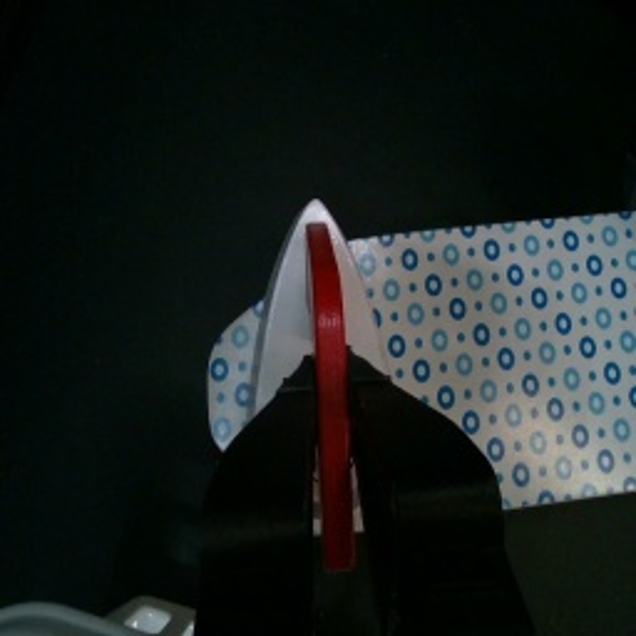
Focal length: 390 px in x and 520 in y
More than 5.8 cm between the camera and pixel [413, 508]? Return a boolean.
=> true
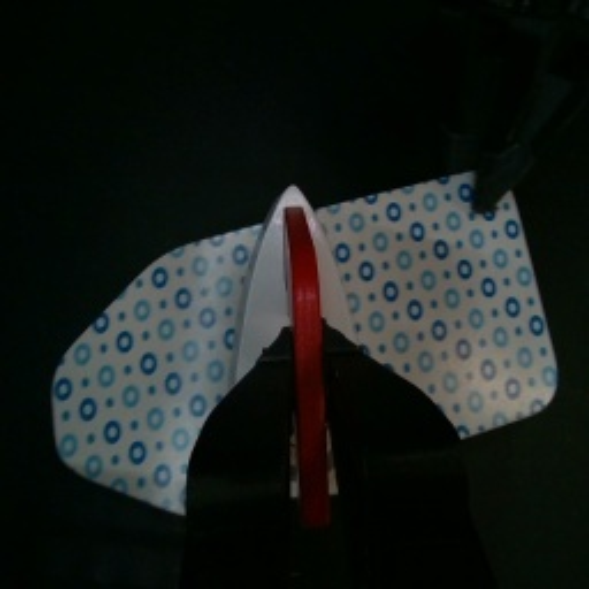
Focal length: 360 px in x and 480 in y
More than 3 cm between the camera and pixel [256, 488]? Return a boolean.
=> true
